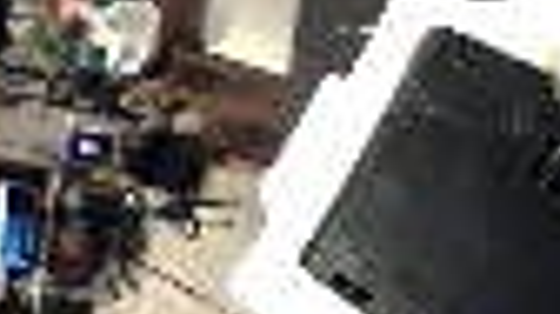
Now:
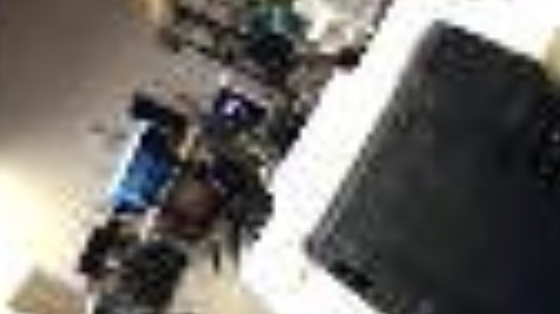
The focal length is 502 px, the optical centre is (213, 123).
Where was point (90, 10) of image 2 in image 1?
out of view
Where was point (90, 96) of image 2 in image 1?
out of view
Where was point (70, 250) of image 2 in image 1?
out of view
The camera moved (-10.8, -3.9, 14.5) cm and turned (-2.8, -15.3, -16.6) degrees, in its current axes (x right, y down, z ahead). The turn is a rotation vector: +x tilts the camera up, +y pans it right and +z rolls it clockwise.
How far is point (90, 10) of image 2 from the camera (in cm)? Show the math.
Match in image 1: out of view, so can't triangulate
Depth ≈ 622.1 cm
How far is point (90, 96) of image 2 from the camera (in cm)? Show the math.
Match in image 1: out of view, so can't triangulate
Depth ≈ 604.9 cm
